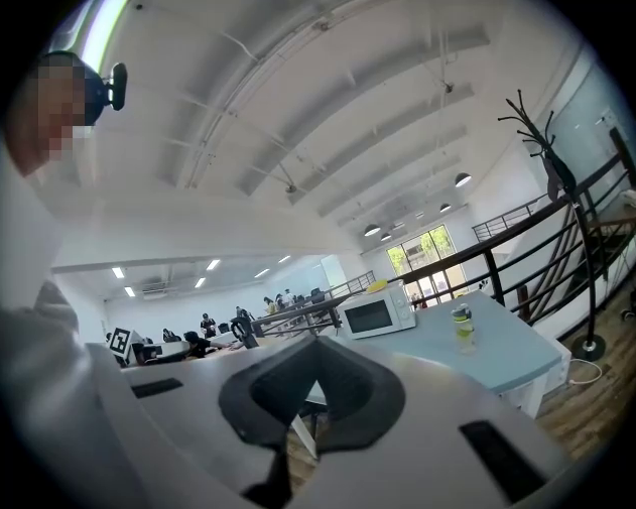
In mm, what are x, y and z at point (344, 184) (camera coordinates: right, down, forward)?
(801, -2145, 4421)

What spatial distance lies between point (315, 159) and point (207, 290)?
6.498m

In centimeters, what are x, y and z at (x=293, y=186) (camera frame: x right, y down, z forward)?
(-41.3, -115.2, 246.1)

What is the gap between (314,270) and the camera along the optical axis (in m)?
6.155

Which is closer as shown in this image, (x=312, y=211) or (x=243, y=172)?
(x=243, y=172)

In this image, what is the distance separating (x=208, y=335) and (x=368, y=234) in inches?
229.45

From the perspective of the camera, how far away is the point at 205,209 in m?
2.211

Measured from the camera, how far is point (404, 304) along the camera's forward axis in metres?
0.726

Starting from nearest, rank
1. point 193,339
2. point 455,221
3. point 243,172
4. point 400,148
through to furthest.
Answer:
point 193,339
point 243,172
point 400,148
point 455,221

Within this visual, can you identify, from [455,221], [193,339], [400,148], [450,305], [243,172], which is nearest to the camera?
[450,305]

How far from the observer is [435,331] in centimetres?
56.7

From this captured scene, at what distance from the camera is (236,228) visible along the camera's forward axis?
261.7 centimetres

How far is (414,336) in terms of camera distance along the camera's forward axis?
0.627 metres

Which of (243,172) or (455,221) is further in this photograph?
(455,221)

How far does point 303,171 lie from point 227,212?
77.28 inches

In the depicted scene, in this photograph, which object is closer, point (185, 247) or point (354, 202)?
point (185, 247)

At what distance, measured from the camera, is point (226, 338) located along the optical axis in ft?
11.829

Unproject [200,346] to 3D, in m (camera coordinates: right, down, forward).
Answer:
(-1.794, 1.378, 1.748)

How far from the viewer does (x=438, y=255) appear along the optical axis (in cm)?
557.4

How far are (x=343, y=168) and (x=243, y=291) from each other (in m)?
6.432

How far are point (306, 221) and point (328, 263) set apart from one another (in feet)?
6.940

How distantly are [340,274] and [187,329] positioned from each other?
6358 mm

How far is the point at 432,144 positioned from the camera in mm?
3300
